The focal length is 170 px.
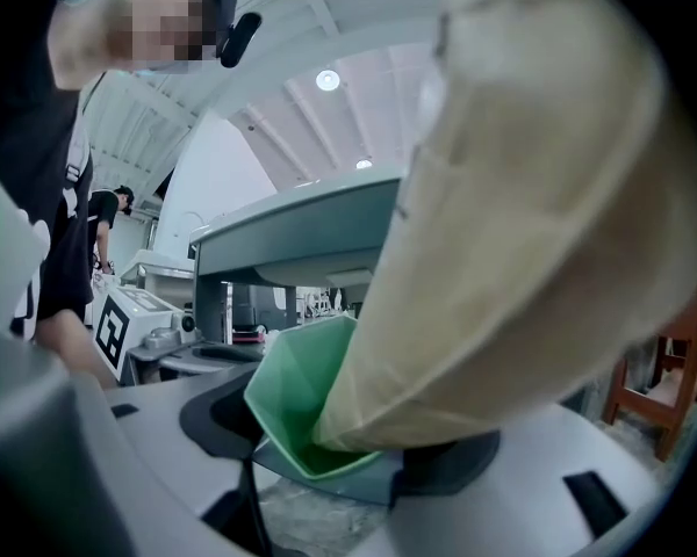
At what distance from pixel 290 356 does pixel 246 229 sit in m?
0.258

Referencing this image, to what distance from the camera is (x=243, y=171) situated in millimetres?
2657

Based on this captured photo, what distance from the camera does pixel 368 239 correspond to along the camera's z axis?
20.5 cm

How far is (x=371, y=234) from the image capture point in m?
0.205

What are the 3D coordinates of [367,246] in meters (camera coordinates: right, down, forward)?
(0.023, -0.038, 0.205)

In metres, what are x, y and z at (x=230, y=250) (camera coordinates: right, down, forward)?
(-0.214, -0.053, 0.279)

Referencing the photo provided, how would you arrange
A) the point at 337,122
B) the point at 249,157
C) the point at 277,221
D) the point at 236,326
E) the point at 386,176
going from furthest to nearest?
the point at 337,122, the point at 249,157, the point at 236,326, the point at 277,221, the point at 386,176

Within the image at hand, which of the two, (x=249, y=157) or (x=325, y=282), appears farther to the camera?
(x=249, y=157)

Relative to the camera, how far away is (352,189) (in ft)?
0.705

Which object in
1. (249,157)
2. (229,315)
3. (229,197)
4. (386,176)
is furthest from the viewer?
(249,157)

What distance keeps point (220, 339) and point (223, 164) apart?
3.221 m

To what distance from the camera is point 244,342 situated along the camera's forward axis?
0.998 meters

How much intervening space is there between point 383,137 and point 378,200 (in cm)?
603.4

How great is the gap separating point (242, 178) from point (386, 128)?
13.840ft

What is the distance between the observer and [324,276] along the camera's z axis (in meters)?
0.332

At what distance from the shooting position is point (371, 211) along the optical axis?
0.207 metres

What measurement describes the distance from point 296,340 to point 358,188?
0.643ft

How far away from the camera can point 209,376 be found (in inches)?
2.75

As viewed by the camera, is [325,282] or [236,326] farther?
[236,326]

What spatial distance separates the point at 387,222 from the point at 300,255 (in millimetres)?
121

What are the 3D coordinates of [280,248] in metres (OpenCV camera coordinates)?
(-0.099, -0.044, 0.243)

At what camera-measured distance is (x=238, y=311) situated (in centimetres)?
112.2

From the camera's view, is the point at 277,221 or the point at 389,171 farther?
the point at 277,221
